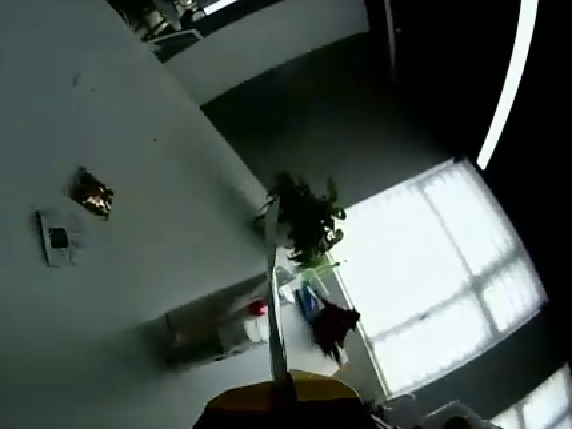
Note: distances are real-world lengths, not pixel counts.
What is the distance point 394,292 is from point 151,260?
2318 millimetres

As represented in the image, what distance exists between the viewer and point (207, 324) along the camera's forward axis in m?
0.291

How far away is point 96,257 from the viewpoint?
273 millimetres

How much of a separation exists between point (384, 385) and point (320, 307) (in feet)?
4.833

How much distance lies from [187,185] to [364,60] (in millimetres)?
3341

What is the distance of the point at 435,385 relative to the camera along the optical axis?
1.802m

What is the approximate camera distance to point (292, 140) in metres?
3.036

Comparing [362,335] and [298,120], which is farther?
[298,120]

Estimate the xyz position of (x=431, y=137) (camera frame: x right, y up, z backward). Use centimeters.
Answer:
(156.5, 85.8, -269.2)

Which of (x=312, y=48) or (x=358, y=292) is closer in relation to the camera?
(x=358, y=292)

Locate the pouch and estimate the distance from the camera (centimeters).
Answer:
[92,193], 31.2 centimeters

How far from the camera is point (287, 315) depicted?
2.967 feet

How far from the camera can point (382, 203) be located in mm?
2652

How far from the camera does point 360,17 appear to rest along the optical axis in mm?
2586

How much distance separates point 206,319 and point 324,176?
2.638 m

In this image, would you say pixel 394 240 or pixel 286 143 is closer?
pixel 394 240

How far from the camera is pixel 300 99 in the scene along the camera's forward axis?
316.2 cm

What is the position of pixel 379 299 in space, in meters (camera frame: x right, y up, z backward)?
(0.830, -0.729, -2.313)
